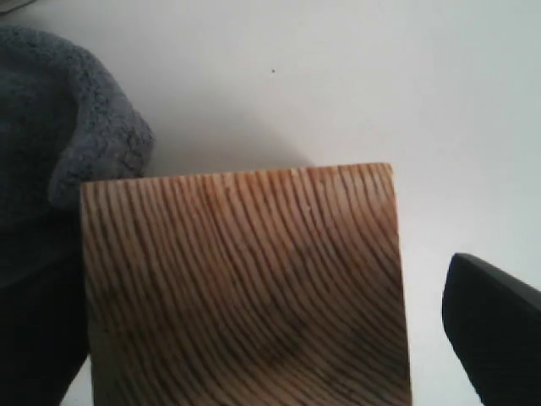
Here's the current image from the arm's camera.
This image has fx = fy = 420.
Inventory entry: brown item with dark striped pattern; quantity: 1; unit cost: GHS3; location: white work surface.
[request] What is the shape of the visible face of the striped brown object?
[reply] Roughly rectangular
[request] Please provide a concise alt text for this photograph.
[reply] A brown item with dark stripes stands on a white surface near a dark grey fabric.
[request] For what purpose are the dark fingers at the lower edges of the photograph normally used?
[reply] Gripping and holding objects
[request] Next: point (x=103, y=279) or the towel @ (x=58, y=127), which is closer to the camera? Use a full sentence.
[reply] Comparing point (x=103, y=279) with the towel @ (x=58, y=127), the nearer to the camera is point (x=103, y=279).
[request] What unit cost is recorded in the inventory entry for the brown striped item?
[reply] The recorded unit cost is GHS3.
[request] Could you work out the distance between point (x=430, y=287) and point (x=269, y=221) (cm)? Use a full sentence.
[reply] As the crow flies, point (x=430, y=287) to point (x=269, y=221) is 12.4 cm.
